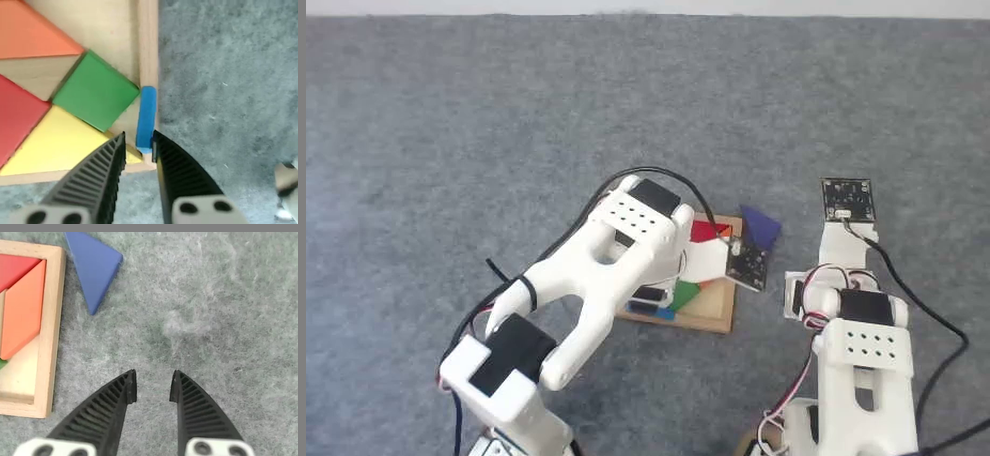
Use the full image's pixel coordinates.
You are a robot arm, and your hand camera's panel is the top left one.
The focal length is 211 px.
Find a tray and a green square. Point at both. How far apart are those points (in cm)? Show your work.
Tray: at (147, 46), depth ~ 10.6 cm
Green square: at (95, 90), depth ~ 11.5 cm
Offset in the image plane ~ 3.6 cm
Depth offset = 11.5 - 10.6 = 0.9 cm
Distance = sqrt(offset in the image plane**2 + depth offset**2) = sqrt(3.6**2 + 0.9**2) = 3.7 cm
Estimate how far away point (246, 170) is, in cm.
18.7
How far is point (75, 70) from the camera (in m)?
0.107
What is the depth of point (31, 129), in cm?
12.0
